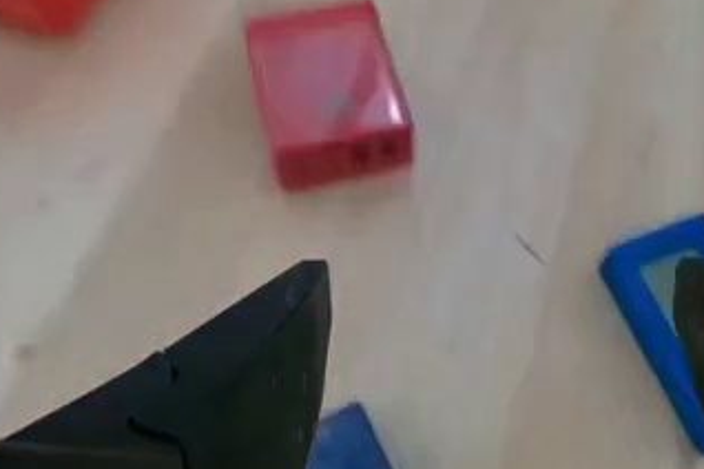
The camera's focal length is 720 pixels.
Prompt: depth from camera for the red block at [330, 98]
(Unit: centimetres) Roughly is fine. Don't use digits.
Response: Twenty-three centimetres.

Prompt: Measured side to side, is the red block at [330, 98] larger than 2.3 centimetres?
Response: Yes.

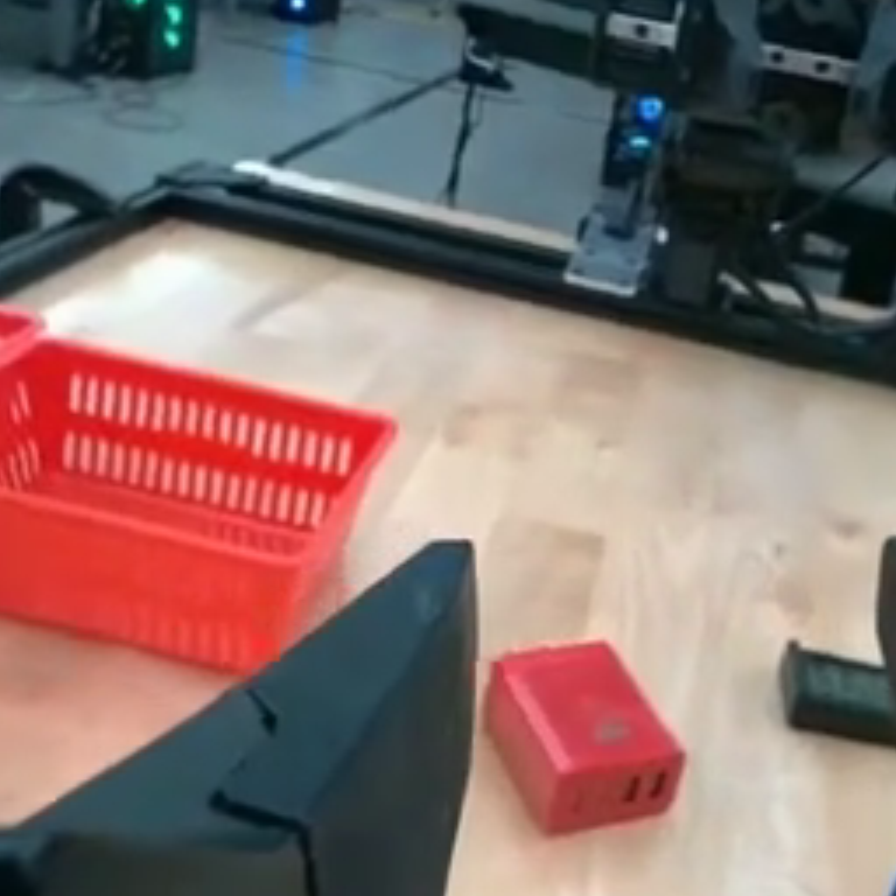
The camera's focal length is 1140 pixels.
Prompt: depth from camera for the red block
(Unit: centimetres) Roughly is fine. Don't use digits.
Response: Thirty-four centimetres.

